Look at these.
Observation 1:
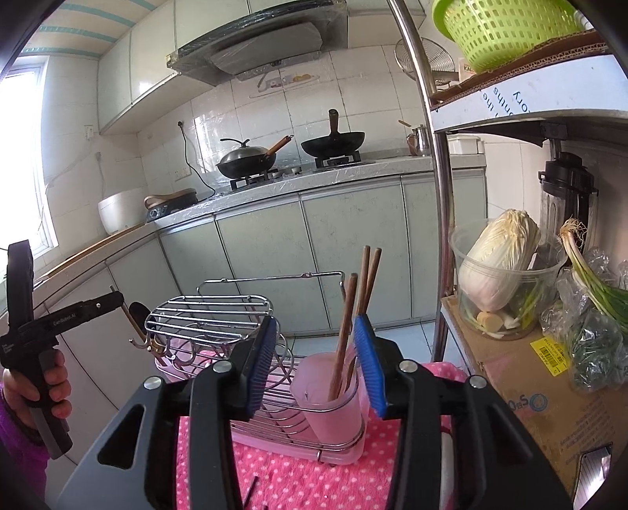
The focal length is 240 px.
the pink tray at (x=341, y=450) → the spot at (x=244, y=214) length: 91.5 centimeters.
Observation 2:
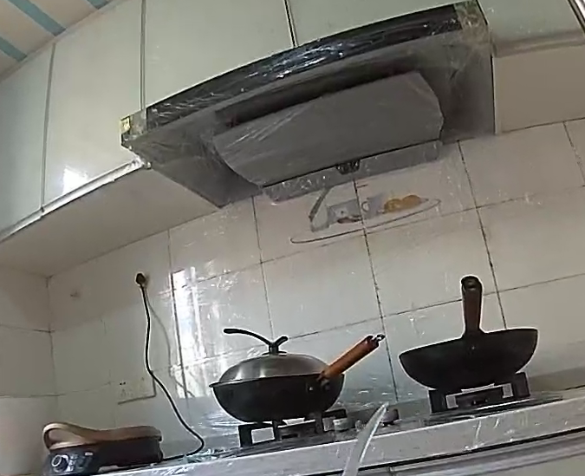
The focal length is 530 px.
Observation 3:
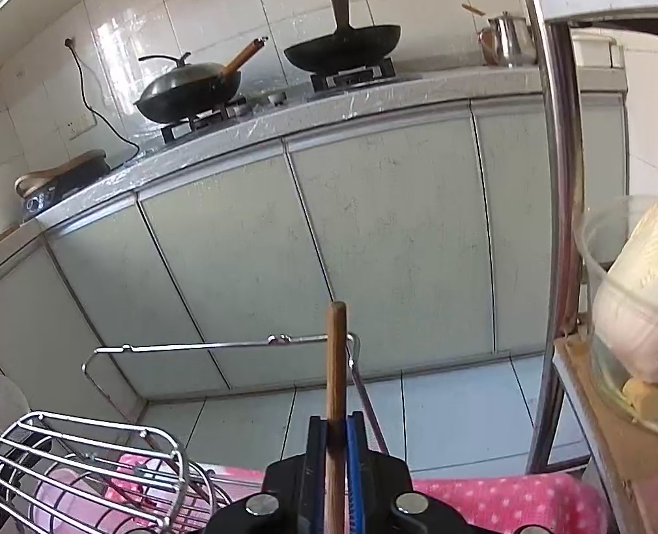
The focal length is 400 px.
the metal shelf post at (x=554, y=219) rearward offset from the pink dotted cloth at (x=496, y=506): 10.1 centimeters.
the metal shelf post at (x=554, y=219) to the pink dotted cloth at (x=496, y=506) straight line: 28.9 centimeters.
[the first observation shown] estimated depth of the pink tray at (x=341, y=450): 22.3 centimeters.
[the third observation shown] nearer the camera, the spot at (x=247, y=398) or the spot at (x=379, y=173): The spot at (x=379, y=173).
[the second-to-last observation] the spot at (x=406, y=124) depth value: 143.5 centimeters.
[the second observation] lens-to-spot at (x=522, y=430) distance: 75.4 centimeters.
